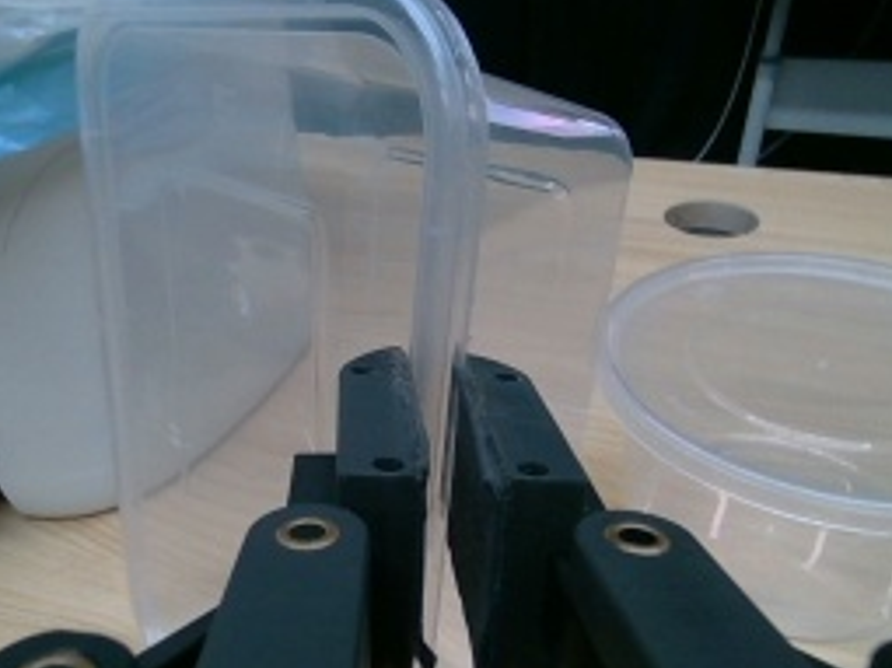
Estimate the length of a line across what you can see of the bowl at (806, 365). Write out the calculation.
True size ~ 11.4 cm
Opposite edges: (855, 260), (855, 638)
Apparent size = 638 - 260 = 378 px
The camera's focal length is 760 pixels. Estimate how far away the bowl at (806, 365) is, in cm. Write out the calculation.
Depth = focal length * true size / apparent size = 760 * 11.4 / 378 = 22.9 cm
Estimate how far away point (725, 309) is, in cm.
24.0
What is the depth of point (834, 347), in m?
0.234
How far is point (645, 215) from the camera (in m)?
0.434
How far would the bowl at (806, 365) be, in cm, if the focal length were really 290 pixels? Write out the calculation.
Depth = focal length * true size / apparent size = 290 * 11.4 / 378 = 8.7 cm
